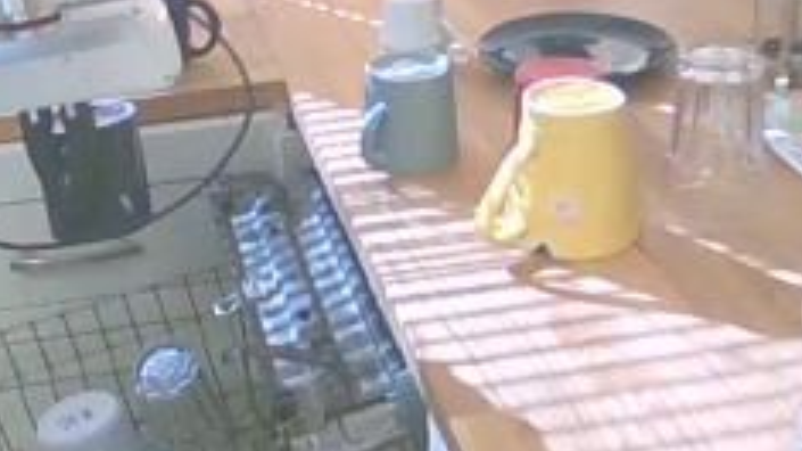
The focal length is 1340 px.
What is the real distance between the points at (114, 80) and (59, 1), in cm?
7.3
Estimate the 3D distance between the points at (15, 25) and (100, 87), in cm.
7.6
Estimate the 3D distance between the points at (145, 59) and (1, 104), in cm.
11.5
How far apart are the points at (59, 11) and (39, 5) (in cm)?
2.4
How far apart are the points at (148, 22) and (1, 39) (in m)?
0.11
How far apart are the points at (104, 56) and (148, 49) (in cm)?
3.4
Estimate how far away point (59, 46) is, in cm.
98.1
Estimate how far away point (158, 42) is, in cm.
97.0
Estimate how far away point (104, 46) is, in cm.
97.7
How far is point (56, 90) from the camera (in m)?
0.99
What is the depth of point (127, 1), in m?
0.96
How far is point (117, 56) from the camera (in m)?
0.98
